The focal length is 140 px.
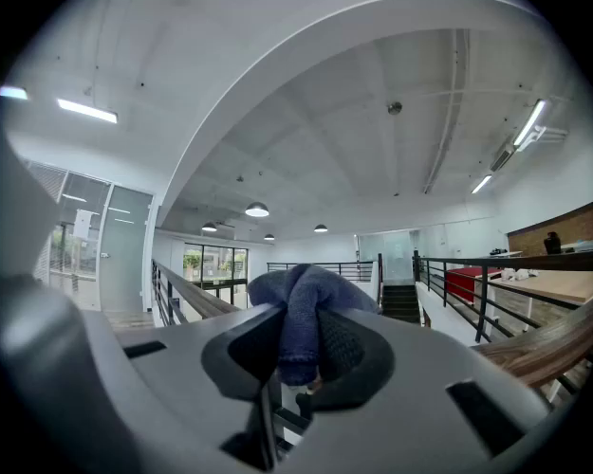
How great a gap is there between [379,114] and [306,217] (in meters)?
5.713

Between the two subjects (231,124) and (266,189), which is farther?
(266,189)

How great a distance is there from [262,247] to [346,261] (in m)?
5.327

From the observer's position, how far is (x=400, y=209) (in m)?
5.127

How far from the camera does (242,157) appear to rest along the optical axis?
11.013ft

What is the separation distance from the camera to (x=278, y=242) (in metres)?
9.030

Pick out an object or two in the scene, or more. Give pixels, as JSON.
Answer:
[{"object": "cloth", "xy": [302, 312]}]

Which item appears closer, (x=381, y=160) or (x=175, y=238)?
(x=381, y=160)

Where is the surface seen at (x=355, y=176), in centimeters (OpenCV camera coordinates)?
(194.7, -199.0, 432.4)

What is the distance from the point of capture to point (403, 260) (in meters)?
6.169

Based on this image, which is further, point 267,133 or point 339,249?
point 339,249

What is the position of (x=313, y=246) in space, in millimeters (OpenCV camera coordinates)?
(917, 487, 7649)

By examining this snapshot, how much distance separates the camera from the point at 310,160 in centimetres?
362.6

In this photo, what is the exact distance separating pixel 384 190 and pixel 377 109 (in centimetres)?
371.6

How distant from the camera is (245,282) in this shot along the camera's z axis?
8.137m

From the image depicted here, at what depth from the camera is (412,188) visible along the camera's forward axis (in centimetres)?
455.2

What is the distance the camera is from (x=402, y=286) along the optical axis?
15.387ft

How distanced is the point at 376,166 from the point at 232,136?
394.5 cm
